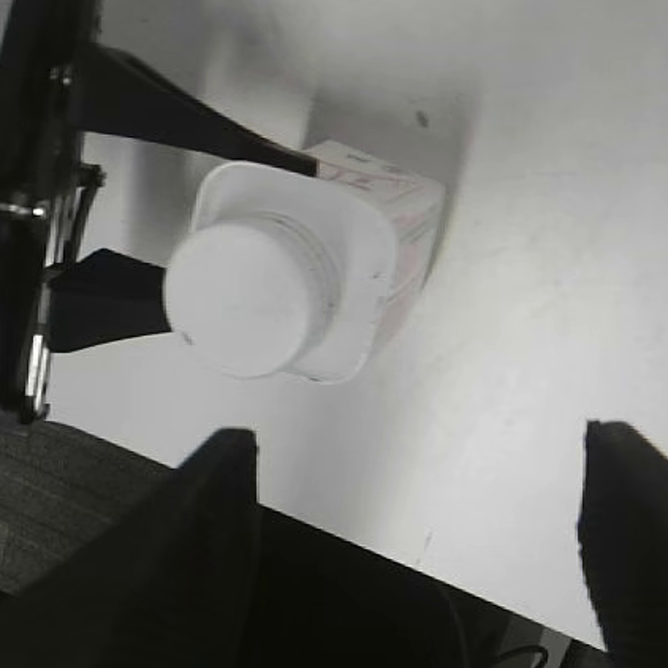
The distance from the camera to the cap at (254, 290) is 0.19 meters.
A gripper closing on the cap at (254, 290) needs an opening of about 0.04 meters.
